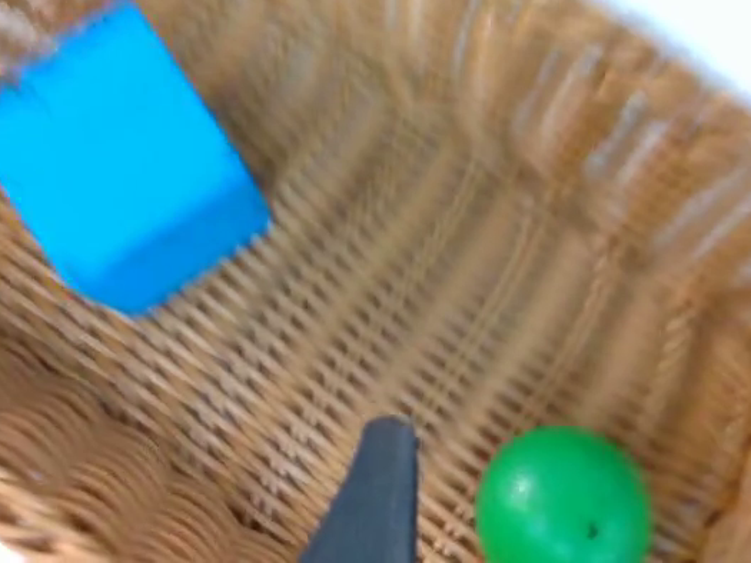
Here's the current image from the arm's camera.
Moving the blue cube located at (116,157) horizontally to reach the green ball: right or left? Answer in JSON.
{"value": "right"}
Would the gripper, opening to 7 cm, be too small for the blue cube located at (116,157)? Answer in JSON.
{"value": false}
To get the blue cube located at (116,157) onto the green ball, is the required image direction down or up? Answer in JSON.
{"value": "down"}
